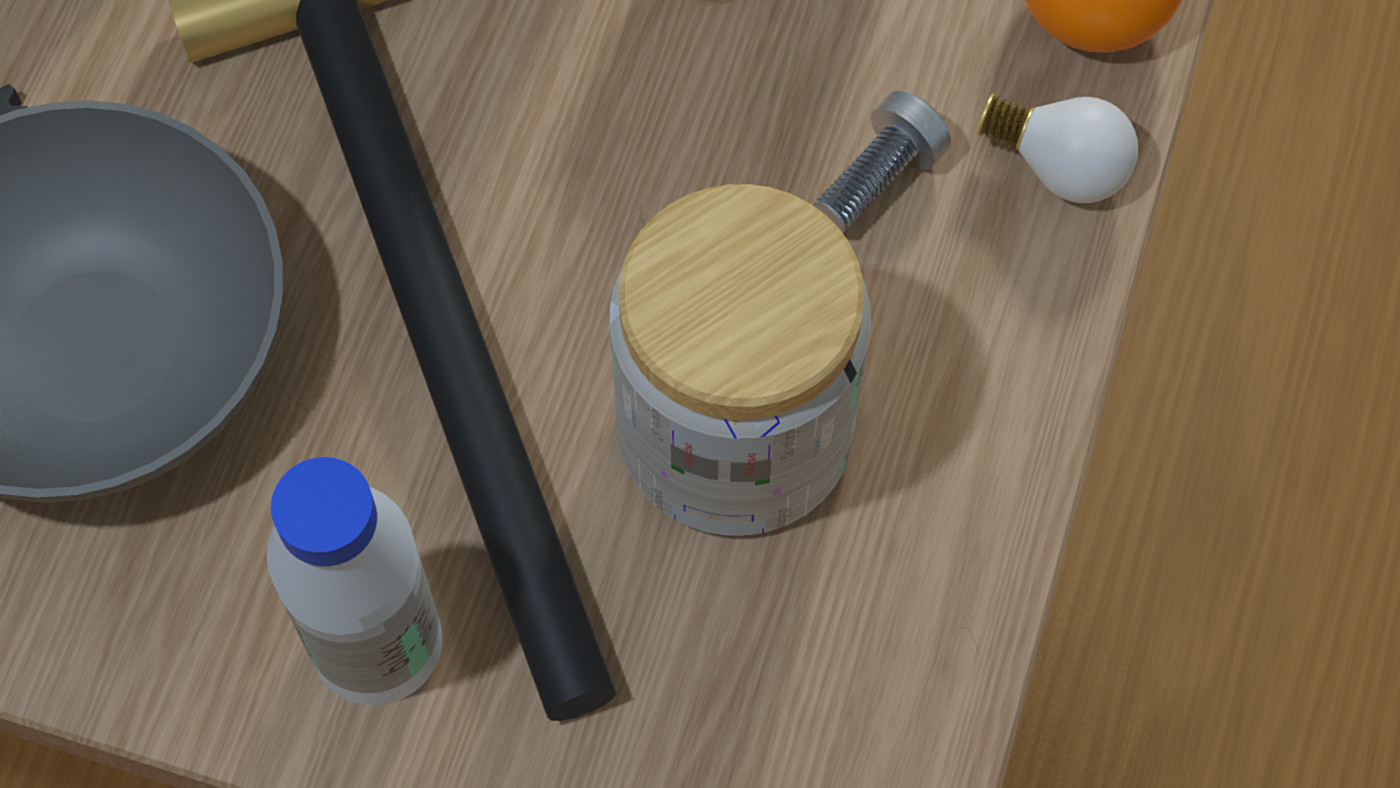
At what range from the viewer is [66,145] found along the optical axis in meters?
0.889

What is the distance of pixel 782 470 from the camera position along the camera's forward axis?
808mm

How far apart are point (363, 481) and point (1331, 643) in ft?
3.940

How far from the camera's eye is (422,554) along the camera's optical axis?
86.2 centimetres

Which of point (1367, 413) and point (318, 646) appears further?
point (1367, 413)

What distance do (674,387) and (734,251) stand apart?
0.050 m

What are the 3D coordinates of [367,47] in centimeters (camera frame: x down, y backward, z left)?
(-13.0, -91.8, 12.5)

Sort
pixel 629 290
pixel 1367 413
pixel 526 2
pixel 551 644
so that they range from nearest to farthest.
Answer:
pixel 629 290 < pixel 551 644 < pixel 526 2 < pixel 1367 413

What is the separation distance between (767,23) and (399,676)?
298 millimetres

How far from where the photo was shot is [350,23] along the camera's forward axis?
3.015 ft

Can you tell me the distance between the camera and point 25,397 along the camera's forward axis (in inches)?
34.68

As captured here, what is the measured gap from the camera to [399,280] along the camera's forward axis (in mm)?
880

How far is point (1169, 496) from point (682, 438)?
1.097m

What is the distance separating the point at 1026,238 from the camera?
91.1 cm

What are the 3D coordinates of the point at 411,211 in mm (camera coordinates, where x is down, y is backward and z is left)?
(-66, -887, 104)

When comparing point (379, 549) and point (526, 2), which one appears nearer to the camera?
point (379, 549)

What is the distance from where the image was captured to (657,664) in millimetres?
847
